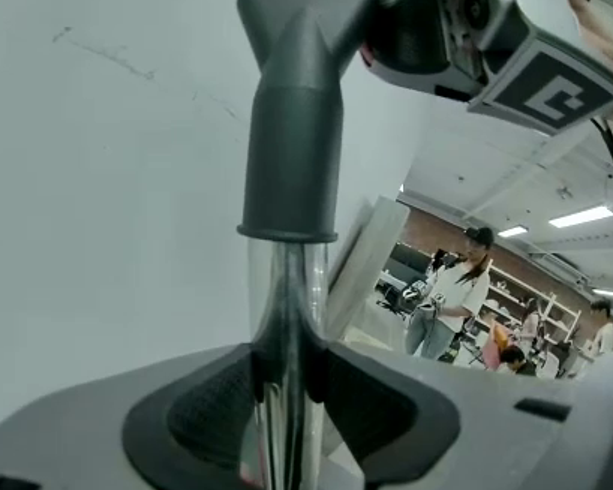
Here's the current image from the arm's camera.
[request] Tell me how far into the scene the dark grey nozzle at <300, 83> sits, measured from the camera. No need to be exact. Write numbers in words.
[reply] eighty millimetres
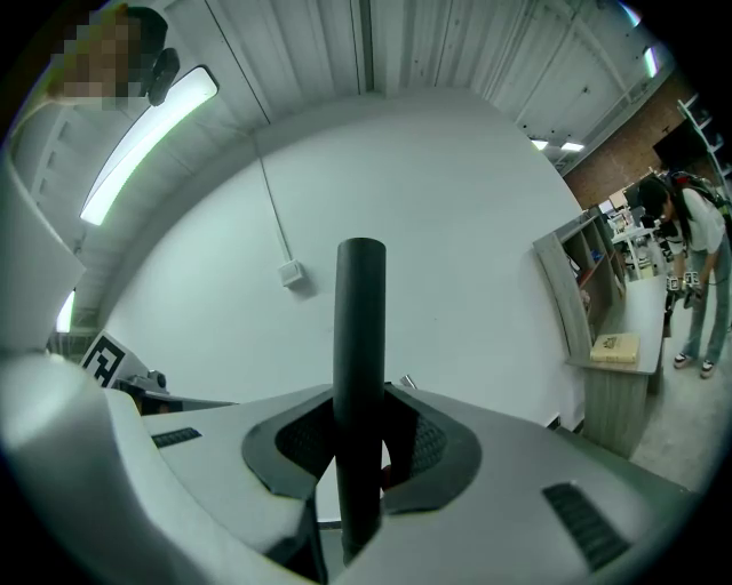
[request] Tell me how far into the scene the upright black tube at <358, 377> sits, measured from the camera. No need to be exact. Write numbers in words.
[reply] eighty-one millimetres
